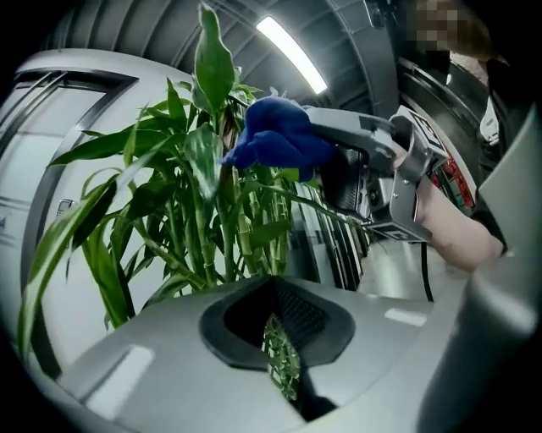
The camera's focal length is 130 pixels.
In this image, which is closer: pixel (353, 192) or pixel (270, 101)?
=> Of pixel (353, 192) and pixel (270, 101), the one in front from the camera's view is pixel (270, 101).
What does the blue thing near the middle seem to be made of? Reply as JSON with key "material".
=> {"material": "fabric"}
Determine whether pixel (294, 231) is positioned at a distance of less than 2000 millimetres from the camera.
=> yes
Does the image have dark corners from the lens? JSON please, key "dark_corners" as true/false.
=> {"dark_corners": true}
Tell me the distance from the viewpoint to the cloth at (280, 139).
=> The cloth at (280, 139) lies at roughly 109 millimetres from the camera.
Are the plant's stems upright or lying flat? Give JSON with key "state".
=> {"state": "upright"}
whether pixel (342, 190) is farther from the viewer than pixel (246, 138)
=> yes
